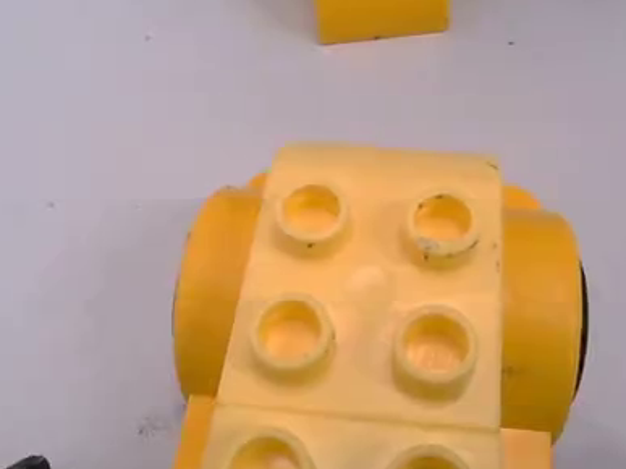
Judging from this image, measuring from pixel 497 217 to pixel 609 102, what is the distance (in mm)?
82

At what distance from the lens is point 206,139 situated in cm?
14.4

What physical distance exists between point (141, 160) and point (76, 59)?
3.9 cm

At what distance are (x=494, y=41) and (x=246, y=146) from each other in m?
0.066

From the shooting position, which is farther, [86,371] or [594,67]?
[594,67]

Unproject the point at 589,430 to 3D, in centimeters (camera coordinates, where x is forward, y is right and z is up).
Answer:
(10.2, 4.7, -3.3)

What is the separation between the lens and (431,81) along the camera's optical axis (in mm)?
148

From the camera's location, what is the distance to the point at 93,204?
137mm

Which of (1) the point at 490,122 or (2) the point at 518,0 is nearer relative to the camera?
(1) the point at 490,122

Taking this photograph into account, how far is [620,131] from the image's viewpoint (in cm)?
13.5

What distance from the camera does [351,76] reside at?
0.496ft

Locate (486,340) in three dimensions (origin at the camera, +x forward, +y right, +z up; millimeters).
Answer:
(70, 20, -12)

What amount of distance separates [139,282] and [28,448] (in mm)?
35

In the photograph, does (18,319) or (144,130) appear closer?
(18,319)

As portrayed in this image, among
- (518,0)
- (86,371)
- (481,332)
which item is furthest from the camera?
(518,0)

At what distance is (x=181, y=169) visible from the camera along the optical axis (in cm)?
14.0

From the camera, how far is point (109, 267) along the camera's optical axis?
0.422 ft

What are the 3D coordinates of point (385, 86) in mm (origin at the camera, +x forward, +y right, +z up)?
(148, 17, 35)

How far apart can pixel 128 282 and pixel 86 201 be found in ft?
0.077

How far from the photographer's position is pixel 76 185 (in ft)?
0.461

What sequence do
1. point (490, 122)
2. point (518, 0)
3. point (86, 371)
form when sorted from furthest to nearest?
point (518, 0) > point (490, 122) > point (86, 371)

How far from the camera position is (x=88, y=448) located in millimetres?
109
